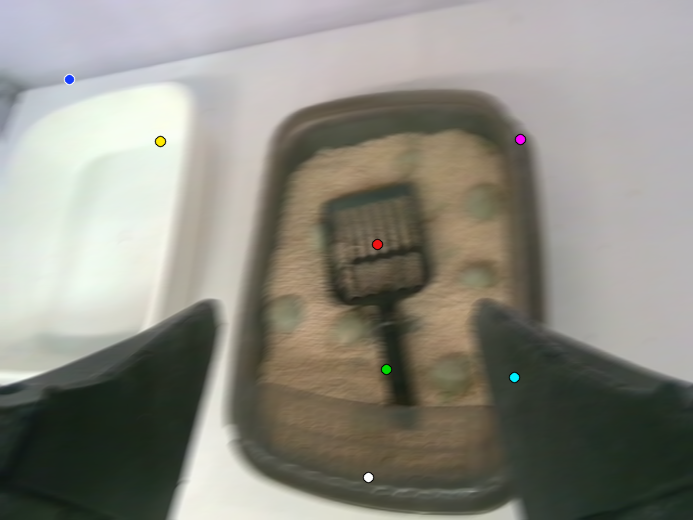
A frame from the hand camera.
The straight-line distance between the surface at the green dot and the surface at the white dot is 9 cm.
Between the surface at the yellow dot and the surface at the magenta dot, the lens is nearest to the surface at the magenta dot.
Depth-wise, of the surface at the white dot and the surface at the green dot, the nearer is the surface at the white dot.
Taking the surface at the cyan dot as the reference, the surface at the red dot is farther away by 33 cm.
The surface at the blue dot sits 72 cm from the camera.
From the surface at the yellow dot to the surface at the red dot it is 37 cm.
